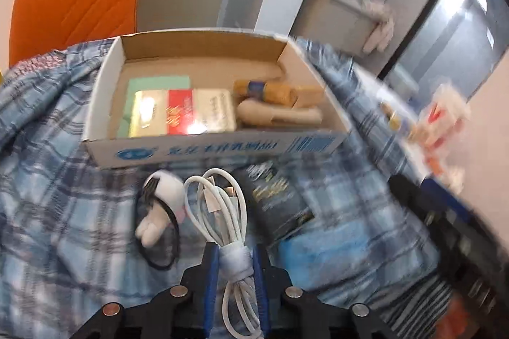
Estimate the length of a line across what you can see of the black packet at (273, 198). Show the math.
True span ≈ 6.1 cm
Edges: (256, 164), (291, 234)
Span in pixels = sqrt((291 - 256)^2 + (234 - 164)^2) = 78 px
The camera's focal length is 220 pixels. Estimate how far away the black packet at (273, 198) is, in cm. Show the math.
Depth = focal length * true span / span in pixels = 220 * 6.1 / 78 = 17.2 cm
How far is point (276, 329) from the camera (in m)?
0.063
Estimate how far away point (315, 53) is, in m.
0.344
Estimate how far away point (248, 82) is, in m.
0.212
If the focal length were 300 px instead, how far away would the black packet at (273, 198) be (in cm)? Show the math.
Depth = focal length * true span / span in pixels = 300 * 6.1 / 78 = 23.5 cm
